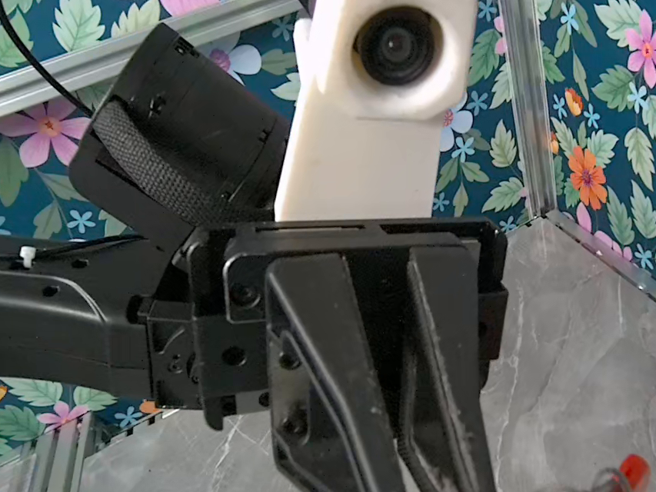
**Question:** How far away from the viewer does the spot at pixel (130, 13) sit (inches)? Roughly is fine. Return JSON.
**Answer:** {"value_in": 24}

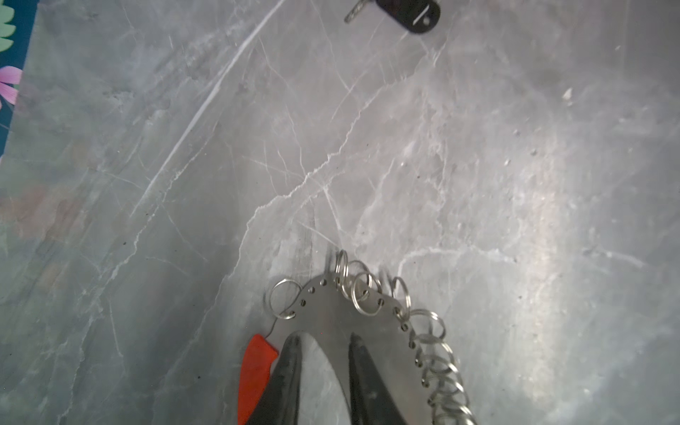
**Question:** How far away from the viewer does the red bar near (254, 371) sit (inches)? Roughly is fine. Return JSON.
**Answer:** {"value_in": 6}

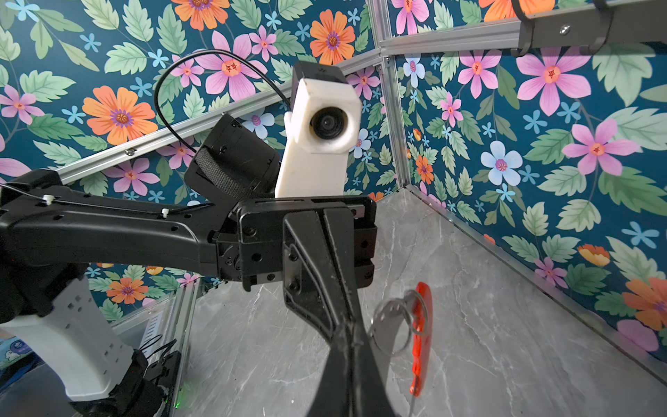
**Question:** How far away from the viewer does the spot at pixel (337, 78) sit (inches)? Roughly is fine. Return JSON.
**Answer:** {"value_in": 5}

